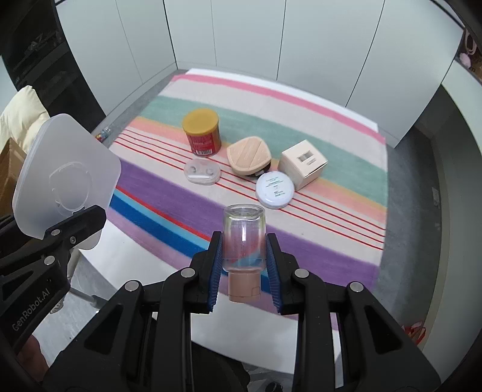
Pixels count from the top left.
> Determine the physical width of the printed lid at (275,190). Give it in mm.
about 57 mm
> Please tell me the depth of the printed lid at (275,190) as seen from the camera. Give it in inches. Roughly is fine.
about 10 in
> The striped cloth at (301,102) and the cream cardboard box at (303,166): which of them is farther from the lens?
the striped cloth
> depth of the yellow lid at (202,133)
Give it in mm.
about 253 mm
